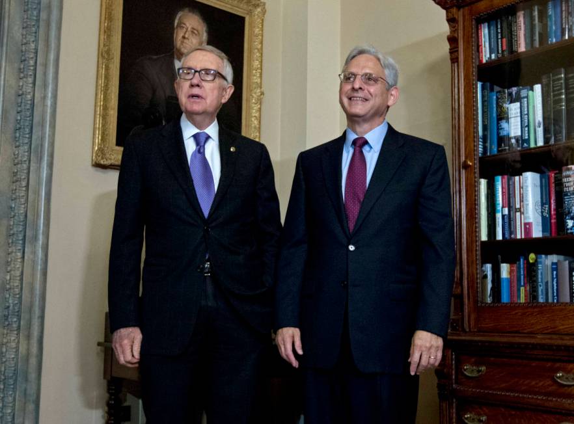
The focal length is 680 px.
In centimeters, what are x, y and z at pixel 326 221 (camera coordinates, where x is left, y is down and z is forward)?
(-12, 3, 198)

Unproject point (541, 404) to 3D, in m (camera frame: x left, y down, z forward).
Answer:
(-0.82, 0.63, 2.19)

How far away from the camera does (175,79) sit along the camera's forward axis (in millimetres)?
3344

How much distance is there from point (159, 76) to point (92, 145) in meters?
0.50

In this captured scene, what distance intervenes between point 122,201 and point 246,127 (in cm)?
167

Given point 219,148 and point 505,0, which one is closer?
point 219,148

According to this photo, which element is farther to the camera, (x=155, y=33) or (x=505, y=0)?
(x=155, y=33)

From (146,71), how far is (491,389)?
6.86 feet

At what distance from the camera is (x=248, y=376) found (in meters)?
1.93

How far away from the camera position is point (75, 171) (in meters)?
3.00

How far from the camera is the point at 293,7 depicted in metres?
3.80

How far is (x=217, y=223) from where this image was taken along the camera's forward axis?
199 cm

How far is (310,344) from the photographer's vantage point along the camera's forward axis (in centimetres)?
191

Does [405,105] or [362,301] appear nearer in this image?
[362,301]

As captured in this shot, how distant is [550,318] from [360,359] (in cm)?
85

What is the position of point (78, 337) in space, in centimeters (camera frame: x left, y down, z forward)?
(91, 55, 296)

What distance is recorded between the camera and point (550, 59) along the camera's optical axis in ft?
8.16

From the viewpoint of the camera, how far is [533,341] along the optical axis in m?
2.23

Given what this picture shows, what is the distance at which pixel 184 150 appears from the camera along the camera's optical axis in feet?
6.84

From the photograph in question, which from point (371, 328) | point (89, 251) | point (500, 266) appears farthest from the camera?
point (89, 251)

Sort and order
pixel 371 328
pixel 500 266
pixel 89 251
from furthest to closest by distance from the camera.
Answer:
pixel 89 251
pixel 500 266
pixel 371 328

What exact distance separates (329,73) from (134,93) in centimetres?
115

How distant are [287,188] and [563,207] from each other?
167 cm
